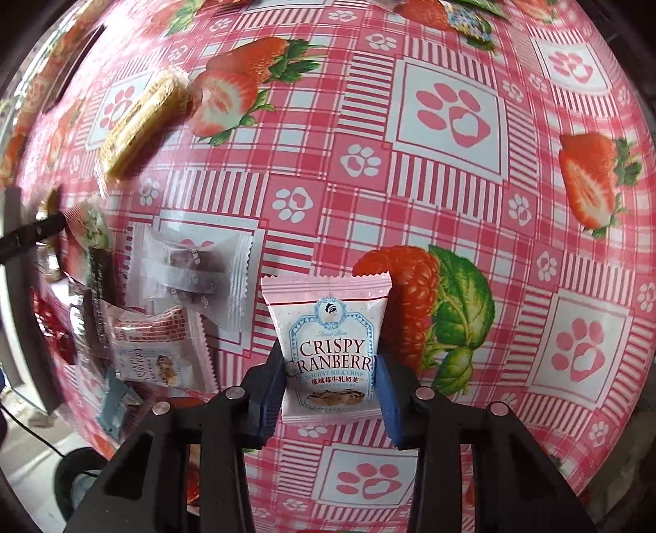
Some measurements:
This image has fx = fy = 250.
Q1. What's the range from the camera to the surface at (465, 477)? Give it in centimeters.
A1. approximately 12.1 centimeters

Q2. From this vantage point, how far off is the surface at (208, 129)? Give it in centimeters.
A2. approximately 11.3 centimeters

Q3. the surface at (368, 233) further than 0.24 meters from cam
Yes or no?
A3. no

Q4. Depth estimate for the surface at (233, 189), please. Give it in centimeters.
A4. approximately 11.6 centimeters

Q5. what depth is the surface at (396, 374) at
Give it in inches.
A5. approximately 3.4 inches

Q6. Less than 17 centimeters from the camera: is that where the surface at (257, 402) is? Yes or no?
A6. yes

